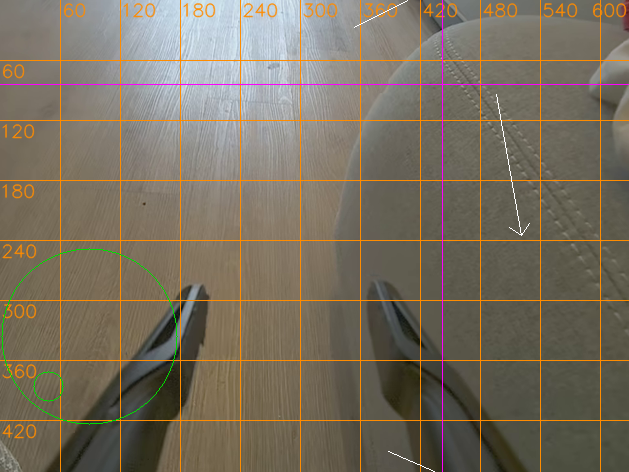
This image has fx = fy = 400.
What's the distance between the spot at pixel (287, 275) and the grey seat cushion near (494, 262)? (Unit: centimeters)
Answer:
about 37.6 centimetres
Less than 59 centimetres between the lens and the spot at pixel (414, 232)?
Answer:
yes
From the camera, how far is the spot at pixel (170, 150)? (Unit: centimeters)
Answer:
about 68.3 centimetres
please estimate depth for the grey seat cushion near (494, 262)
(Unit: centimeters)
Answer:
about 18.9 centimetres
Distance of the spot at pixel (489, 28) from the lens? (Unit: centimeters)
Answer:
about 27.3 centimetres
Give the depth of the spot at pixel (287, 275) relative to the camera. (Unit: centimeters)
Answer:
about 54.3 centimetres
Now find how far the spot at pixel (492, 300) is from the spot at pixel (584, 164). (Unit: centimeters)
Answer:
about 7.1 centimetres
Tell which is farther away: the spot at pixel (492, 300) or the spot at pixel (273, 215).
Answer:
the spot at pixel (273, 215)
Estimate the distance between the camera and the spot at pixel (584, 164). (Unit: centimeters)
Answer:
about 18.2 centimetres
